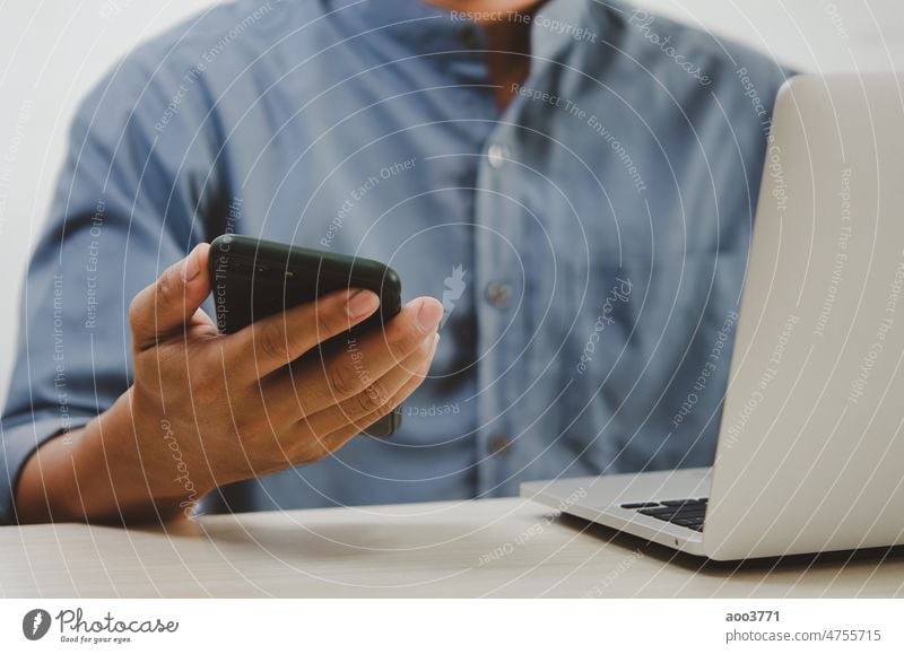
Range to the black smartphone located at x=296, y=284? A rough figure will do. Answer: Around 528 millimetres.
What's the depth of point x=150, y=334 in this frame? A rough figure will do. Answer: 584 millimetres or so.
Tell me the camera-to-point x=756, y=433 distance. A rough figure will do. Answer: I'd estimate 478 millimetres.
